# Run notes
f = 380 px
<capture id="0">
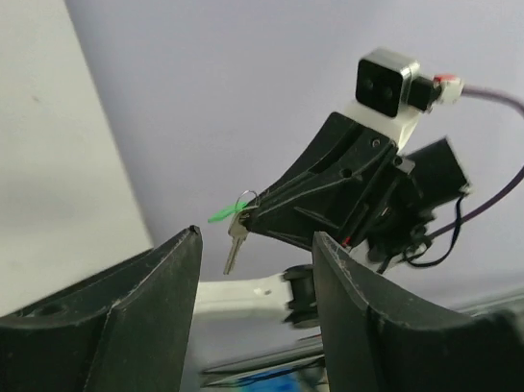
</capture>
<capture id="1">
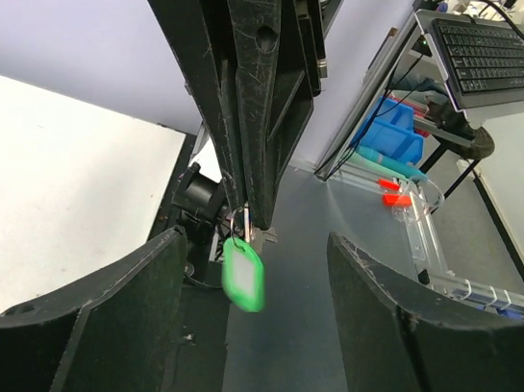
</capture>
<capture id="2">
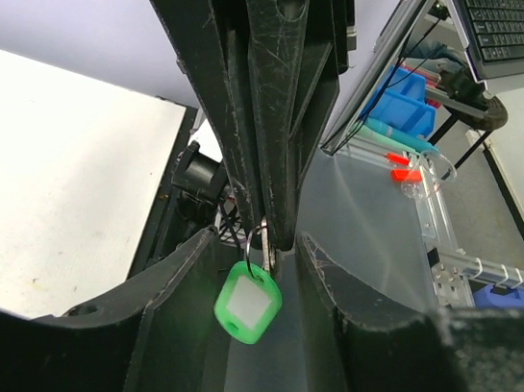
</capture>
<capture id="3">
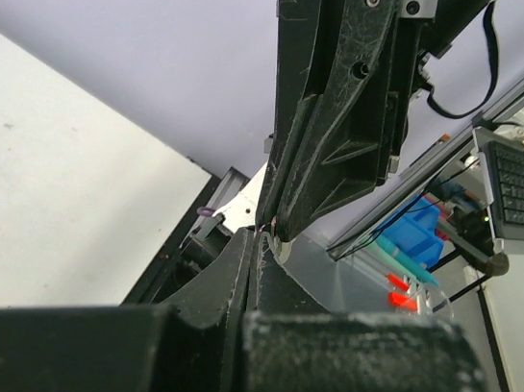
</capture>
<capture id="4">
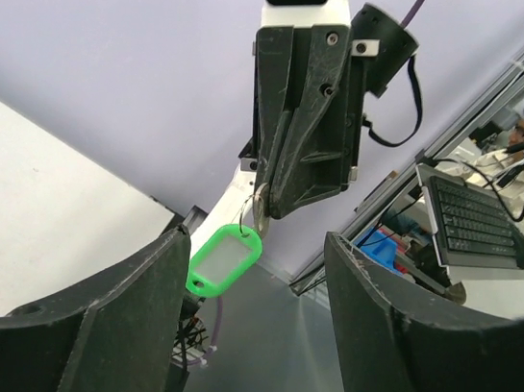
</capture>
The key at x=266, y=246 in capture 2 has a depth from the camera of five inches.
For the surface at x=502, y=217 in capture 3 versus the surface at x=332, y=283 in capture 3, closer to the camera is the surface at x=502, y=217 in capture 3.
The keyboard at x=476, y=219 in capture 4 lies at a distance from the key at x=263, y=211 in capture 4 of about twenty-five inches.
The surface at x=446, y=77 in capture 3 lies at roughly twenty-four inches from the camera.
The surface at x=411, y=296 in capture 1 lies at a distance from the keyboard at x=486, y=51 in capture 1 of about twenty-eight inches.
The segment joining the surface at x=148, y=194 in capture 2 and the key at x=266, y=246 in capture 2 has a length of twenty-one inches.
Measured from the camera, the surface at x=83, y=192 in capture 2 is twenty-three inches away.
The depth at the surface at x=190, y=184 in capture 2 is twenty inches.
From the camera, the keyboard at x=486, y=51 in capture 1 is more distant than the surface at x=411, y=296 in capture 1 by twenty-one inches.
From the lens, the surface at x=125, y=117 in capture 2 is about twenty-eight inches away.
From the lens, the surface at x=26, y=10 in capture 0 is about twenty-seven inches away.
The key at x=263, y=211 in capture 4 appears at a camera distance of seven inches.
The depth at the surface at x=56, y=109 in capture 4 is thirty-one inches.
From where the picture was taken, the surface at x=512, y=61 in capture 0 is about twenty-seven inches away.
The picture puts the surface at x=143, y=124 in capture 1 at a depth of thirty-one inches.
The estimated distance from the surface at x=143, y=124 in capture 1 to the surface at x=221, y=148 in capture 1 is twenty-seven inches.
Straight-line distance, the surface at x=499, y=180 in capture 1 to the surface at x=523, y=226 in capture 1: fifteen inches.
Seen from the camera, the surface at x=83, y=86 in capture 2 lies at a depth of twenty-eight inches.
